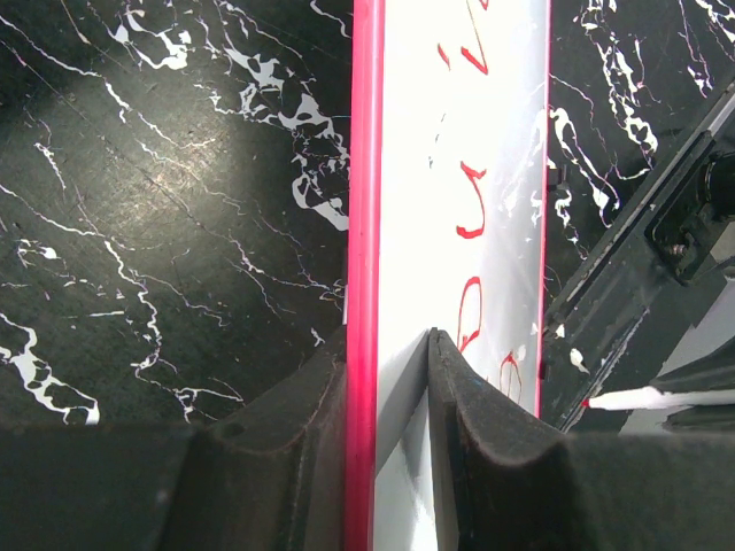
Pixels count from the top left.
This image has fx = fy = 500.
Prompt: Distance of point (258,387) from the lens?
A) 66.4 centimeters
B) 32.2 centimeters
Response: B

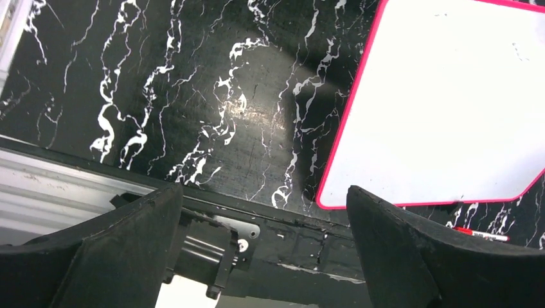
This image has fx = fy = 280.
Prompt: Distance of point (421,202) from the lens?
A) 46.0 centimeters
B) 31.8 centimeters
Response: A

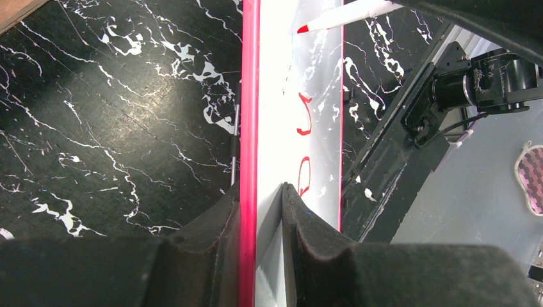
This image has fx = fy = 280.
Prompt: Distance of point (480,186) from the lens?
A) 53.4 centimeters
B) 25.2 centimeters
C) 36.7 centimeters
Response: A

